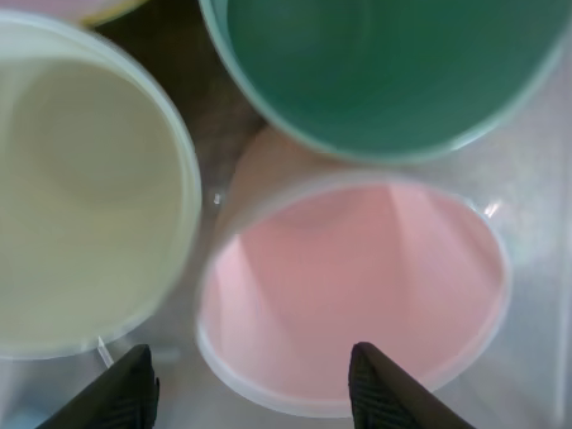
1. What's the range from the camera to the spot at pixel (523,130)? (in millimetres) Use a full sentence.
Looking through the camera, the spot at pixel (523,130) is about 197 millimetres away.
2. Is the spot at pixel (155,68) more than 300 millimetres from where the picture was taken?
Nope.
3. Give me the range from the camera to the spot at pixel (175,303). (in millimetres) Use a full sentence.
The estimated depth of the spot at pixel (175,303) from the camera is 198 millimetres.
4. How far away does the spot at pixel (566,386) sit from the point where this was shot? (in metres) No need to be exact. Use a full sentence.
In camera coordinates, the spot at pixel (566,386) has a depth of 0.26 metres.
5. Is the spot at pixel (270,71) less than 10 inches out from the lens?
Yep.
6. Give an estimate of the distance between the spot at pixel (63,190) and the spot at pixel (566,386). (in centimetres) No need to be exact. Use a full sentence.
The real-world distance between the spot at pixel (63,190) and the spot at pixel (566,386) is approximately 30 centimetres.
